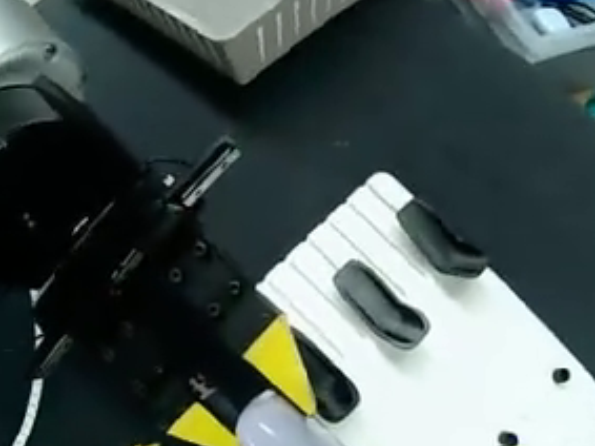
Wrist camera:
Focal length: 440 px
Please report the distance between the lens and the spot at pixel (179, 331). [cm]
Around 16.2 cm.
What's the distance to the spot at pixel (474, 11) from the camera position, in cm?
Around 55.3 cm.
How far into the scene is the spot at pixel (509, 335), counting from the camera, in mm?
Around 278 mm.
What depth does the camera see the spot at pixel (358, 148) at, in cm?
Around 34.6 cm.
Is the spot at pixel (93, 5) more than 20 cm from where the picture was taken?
Yes.
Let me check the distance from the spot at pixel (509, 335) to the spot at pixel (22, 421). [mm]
Around 396 mm.
